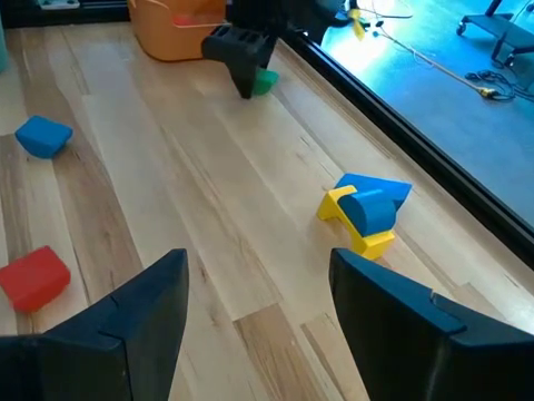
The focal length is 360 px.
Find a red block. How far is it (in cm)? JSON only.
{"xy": [31, 276], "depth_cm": 23.3}
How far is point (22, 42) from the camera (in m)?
0.45
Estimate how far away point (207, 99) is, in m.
0.43
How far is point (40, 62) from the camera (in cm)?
42.8
